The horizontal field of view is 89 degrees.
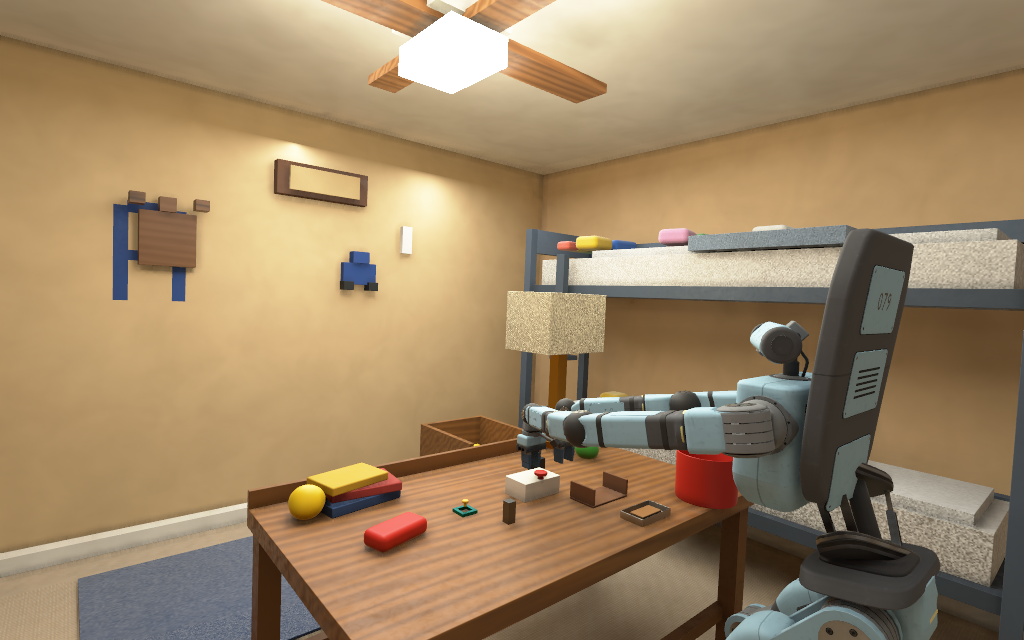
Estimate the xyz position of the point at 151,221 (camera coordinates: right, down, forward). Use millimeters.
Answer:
(-1977, -540, 2845)

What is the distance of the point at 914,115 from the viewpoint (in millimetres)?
2696

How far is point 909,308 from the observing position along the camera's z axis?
2710mm

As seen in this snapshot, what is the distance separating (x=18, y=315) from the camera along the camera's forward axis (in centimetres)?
256.6

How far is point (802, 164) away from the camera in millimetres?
3107

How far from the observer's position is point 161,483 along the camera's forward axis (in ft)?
9.829

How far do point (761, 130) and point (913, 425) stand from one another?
1.917 m

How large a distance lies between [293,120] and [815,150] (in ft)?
10.579

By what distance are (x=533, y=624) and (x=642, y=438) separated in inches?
59.42

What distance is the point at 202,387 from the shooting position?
310.3cm

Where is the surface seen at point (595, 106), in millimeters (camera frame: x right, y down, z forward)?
(494, -1264, 3071)

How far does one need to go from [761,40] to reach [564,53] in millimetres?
853

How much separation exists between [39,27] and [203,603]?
2734 mm

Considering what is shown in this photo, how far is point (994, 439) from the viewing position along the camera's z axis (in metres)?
2.459

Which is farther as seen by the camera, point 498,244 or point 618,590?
point 498,244

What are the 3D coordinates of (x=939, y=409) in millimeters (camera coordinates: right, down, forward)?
(2155, 451, 2615)

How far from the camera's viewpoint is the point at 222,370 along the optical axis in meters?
3.167

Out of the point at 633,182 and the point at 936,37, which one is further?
the point at 633,182

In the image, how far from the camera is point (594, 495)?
1771 millimetres

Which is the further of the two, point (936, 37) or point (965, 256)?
point (936, 37)

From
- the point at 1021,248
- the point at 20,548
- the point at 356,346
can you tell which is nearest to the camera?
the point at 1021,248

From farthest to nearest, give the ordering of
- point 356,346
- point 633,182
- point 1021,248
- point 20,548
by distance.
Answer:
point 633,182 → point 356,346 → point 20,548 → point 1021,248

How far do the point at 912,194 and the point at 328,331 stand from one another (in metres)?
3.541
